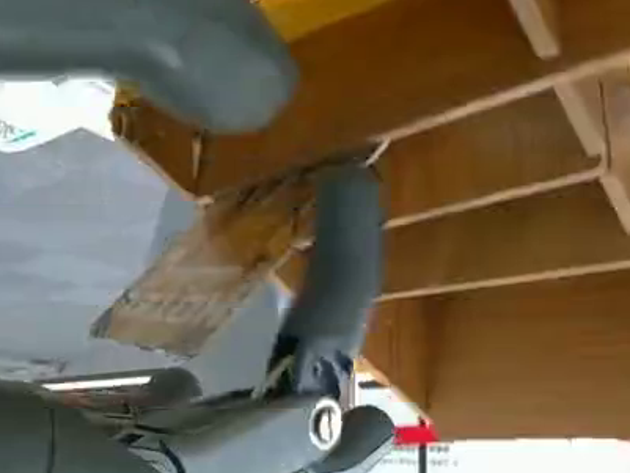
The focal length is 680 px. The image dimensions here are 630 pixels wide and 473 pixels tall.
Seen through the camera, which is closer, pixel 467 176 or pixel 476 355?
pixel 467 176

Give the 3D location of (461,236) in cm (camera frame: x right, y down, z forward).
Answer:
(3.8, 0.0, 18.5)

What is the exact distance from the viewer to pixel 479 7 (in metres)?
0.142

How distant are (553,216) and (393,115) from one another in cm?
5.2

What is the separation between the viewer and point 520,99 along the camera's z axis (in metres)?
0.156

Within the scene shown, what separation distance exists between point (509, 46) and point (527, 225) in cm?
5.5

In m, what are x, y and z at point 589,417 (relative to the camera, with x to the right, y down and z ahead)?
(0.088, 0.058, 0.225)

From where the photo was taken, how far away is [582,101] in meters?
0.136

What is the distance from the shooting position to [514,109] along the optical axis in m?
0.157

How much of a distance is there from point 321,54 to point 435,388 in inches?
5.70

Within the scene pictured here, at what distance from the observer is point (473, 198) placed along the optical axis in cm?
15.7

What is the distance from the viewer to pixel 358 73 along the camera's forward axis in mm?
158

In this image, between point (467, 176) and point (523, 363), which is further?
point (523, 363)

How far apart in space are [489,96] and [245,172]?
0.213 ft

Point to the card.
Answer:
(208, 275)

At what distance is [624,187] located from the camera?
0.489 feet

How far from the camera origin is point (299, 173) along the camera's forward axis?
0.165 meters
